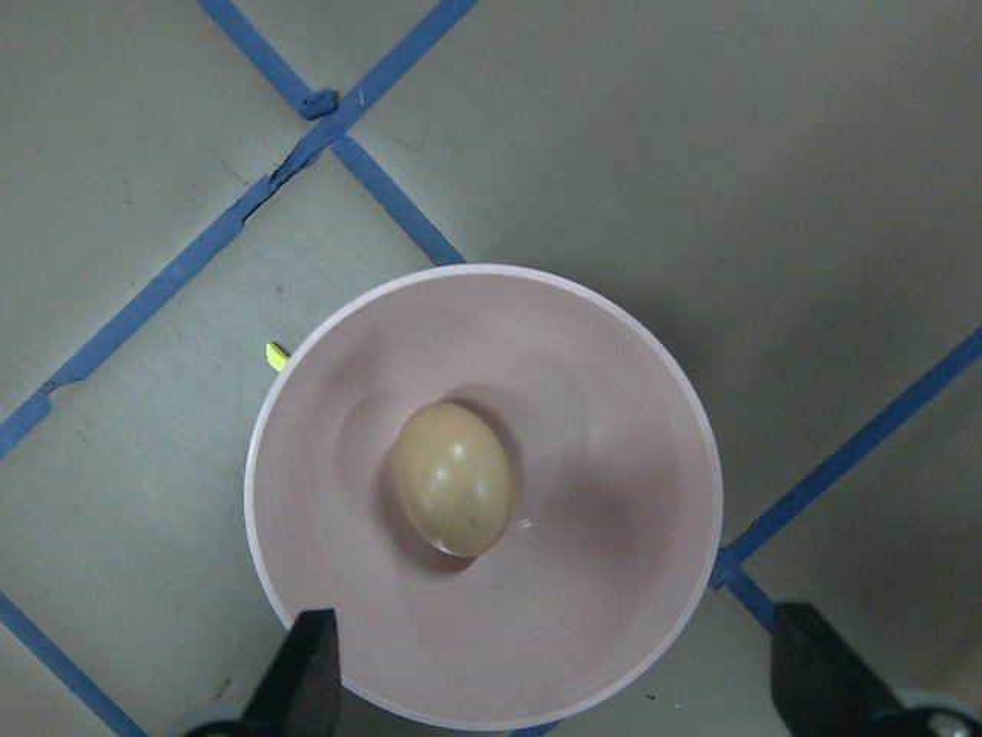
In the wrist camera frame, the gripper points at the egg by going up.
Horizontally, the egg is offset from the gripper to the left.
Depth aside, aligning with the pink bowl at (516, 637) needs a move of 0.6 centimeters to the left and 5.0 centimeters down.
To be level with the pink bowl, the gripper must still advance 9.3 centimeters.
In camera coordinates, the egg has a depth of 25.3 centimeters.
